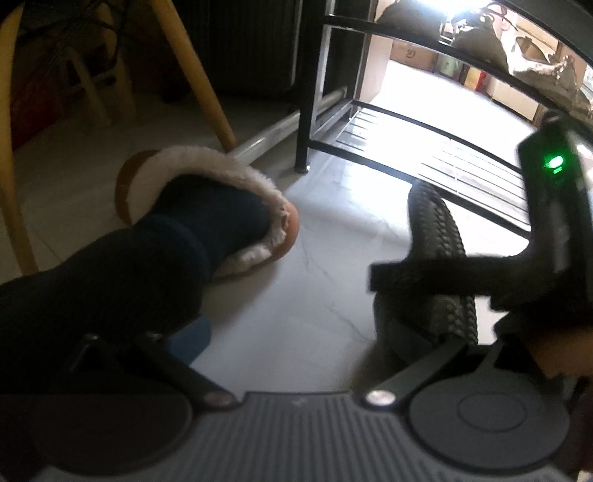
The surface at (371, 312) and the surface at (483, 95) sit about 289.1 centimeters from each other.
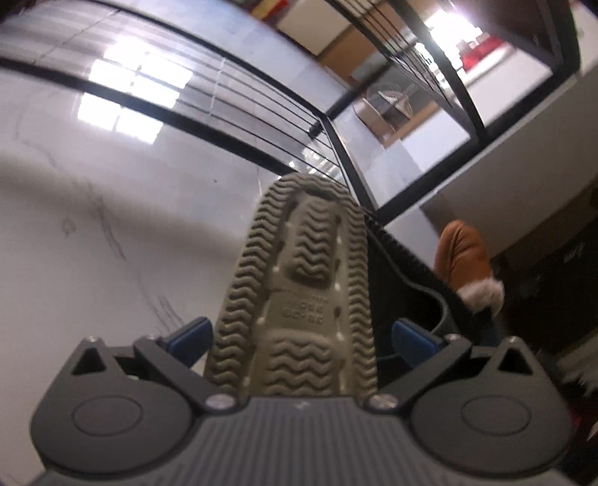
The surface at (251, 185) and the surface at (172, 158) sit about 10.5 centimeters from each other.
